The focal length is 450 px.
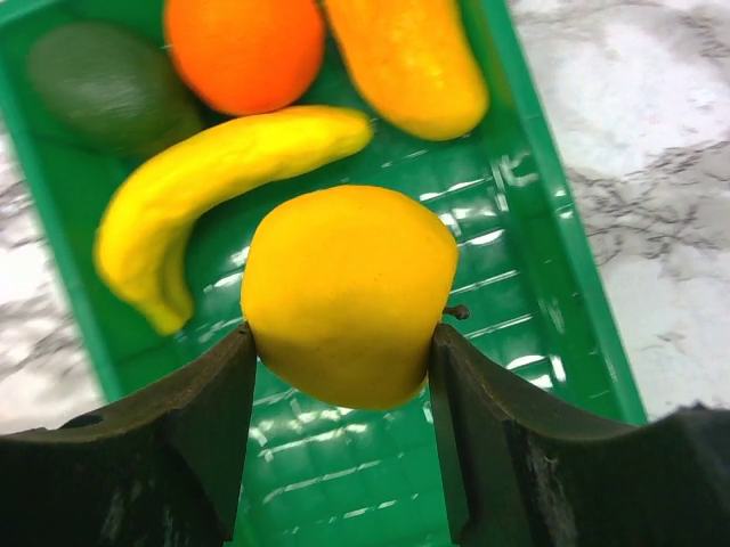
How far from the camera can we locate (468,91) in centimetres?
21.5

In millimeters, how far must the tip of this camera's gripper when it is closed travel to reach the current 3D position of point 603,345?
121

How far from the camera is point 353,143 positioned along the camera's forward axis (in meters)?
0.216

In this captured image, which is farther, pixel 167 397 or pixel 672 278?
pixel 672 278

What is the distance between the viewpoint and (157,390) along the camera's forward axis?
0.091 metres

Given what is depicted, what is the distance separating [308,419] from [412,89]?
0.645 ft

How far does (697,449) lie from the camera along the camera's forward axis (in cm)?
3.2

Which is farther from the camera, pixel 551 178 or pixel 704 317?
pixel 704 317

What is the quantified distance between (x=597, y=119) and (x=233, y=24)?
0.199 m

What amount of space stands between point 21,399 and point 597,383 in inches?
13.95

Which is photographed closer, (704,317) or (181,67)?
(181,67)

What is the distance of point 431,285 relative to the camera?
0.130m

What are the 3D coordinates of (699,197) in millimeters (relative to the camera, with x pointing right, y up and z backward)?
(187, 45, -249)

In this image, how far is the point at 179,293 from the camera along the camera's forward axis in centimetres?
26.3

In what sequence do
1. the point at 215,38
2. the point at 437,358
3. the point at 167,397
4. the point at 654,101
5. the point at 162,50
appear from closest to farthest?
the point at 167,397
the point at 437,358
the point at 215,38
the point at 162,50
the point at 654,101

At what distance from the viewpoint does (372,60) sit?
0.216 meters

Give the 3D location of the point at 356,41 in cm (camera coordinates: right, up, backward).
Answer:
(-0.6, 11.4, -21.6)

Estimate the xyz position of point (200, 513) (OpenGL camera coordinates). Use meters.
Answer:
(-0.032, -0.045, -0.084)

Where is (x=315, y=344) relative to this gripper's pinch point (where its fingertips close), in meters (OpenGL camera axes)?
(-0.010, 0.000, 0.020)

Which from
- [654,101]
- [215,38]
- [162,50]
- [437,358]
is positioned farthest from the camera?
[654,101]

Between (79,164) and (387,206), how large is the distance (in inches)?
8.03

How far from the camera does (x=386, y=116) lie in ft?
0.753

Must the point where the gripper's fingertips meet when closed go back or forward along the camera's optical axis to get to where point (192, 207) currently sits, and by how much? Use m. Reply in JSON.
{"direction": "forward", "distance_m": 0.059}

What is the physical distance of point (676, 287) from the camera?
253mm

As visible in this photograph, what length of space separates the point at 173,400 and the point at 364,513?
0.750 feet

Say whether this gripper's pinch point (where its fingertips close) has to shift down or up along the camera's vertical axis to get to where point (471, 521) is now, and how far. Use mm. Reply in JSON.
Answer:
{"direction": "down", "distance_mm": 30}

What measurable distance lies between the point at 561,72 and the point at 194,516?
27.4cm
